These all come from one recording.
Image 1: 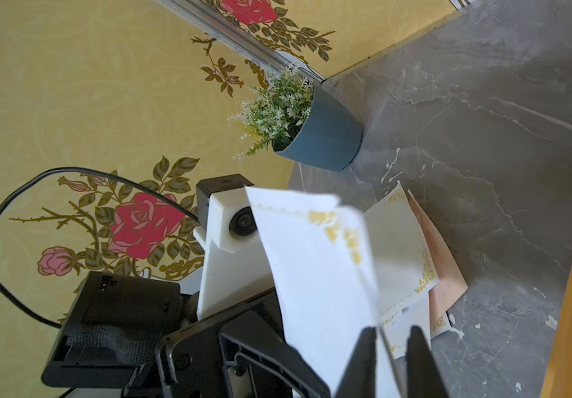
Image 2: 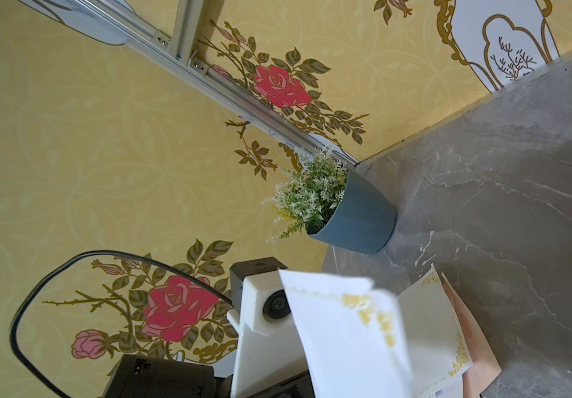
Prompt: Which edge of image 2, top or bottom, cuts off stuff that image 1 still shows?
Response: Bottom

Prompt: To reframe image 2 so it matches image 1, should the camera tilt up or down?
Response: Down

